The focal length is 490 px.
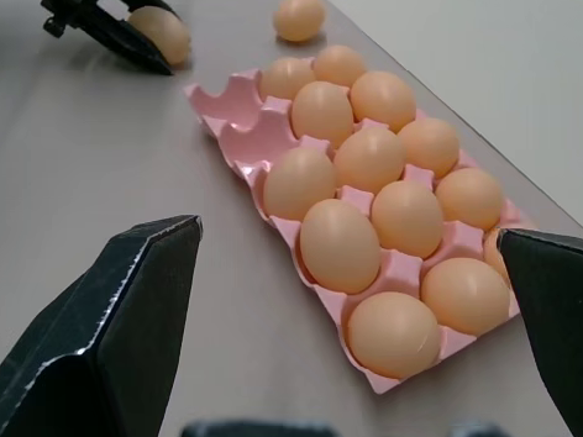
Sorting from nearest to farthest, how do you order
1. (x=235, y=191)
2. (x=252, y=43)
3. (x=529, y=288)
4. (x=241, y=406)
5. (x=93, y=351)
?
1. (x=93, y=351)
2. (x=529, y=288)
3. (x=241, y=406)
4. (x=235, y=191)
5. (x=252, y=43)

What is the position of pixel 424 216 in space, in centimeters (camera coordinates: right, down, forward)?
(7.0, -0.1, 25.5)

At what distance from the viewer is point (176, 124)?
353 mm

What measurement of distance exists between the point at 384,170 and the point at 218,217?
10.6 cm

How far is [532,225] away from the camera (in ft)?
1.021

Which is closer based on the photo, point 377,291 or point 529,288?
point 529,288

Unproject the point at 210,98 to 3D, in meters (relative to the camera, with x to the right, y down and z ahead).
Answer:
(-0.056, -0.083, 0.338)

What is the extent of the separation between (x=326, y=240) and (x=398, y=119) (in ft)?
0.395

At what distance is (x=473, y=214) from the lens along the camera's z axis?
0.882ft

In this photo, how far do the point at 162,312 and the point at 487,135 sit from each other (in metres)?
0.360

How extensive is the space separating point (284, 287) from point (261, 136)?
0.102 m

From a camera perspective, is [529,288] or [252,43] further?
[252,43]

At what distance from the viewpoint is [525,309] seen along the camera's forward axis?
91mm

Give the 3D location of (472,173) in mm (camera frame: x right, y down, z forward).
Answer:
(105, -26, 278)

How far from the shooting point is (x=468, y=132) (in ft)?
1.255

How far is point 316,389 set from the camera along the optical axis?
0.237 m

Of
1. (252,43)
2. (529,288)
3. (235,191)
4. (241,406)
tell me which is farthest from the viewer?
(252,43)

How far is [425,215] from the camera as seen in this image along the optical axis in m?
0.256

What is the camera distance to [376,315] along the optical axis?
0.225 metres

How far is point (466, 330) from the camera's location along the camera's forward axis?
0.228 metres

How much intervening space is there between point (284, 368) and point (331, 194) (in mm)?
97

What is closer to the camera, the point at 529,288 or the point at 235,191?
the point at 529,288

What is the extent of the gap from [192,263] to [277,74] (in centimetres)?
25.5
